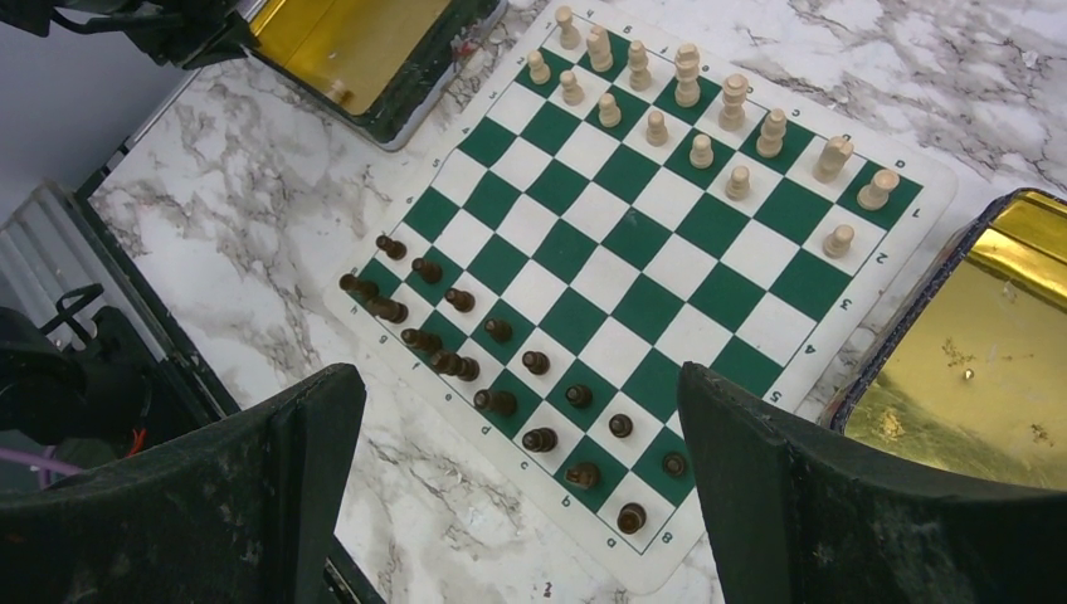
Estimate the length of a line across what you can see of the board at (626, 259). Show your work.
Physical size ≈ 33.5 cm
Edge pixels: (483, 452), (762, 78)
Apparent size = √((762 - 483)² + (452 - 78)²) = 467 px
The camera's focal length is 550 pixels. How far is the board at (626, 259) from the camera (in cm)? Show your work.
Distance from the camera = focal length × physical size / apparent size = 550 × 33.5 / 467 = 39.5 cm
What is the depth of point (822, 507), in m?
0.074
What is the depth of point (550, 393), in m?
0.380
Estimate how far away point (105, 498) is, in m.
0.062
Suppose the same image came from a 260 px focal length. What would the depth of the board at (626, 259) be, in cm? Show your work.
Distance from the camera = focal length × physical size / apparent size = 260 × 33.5 / 467 = 18.7 cm
